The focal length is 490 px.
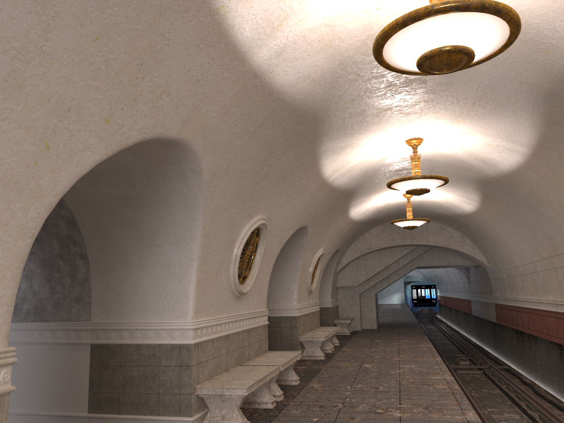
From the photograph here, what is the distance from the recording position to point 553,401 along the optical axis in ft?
34.6

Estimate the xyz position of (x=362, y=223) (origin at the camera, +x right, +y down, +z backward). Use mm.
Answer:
(2543, 373, -15396)

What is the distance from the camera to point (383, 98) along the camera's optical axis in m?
6.32

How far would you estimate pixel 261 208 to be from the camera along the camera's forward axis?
7.08 metres

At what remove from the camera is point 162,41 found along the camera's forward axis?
10.8 feet

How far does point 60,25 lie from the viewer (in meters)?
2.62

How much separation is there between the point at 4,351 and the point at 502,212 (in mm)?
10761

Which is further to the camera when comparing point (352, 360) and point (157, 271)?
point (352, 360)

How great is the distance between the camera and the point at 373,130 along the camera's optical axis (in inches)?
293

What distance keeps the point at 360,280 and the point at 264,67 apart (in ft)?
48.6

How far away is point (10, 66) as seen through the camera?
2502 millimetres

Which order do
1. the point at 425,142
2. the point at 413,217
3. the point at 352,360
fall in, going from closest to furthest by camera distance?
the point at 425,142 < the point at 352,360 < the point at 413,217

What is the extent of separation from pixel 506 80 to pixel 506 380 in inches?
395

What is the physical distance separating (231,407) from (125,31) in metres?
4.11

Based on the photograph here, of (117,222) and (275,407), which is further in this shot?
(275,407)

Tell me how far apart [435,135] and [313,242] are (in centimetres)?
447

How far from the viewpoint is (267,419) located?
5.94 meters

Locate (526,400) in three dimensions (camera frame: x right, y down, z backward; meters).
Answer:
(5.49, 4.23, -10.95)

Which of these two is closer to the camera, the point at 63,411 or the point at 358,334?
the point at 63,411

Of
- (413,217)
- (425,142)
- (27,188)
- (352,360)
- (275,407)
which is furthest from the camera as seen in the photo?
(413,217)

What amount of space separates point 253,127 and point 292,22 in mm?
1388

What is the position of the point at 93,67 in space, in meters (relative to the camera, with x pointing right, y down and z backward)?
(-1.15, -0.88, -2.98)

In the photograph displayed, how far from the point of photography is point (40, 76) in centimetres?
269
